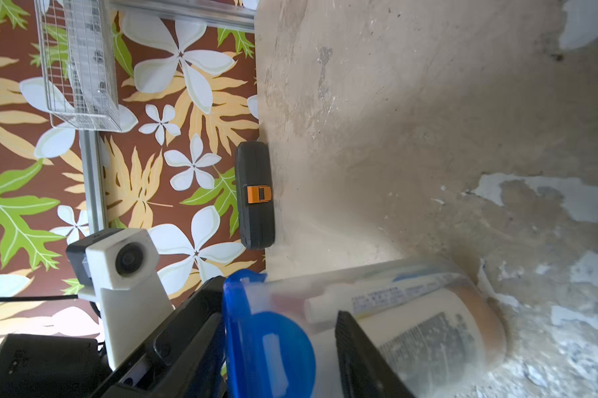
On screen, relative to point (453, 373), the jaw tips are higher.
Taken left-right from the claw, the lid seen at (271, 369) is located 0.3 centimeters to the left.
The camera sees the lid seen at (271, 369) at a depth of 7.8 centimeters.
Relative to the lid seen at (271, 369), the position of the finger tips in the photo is higher.
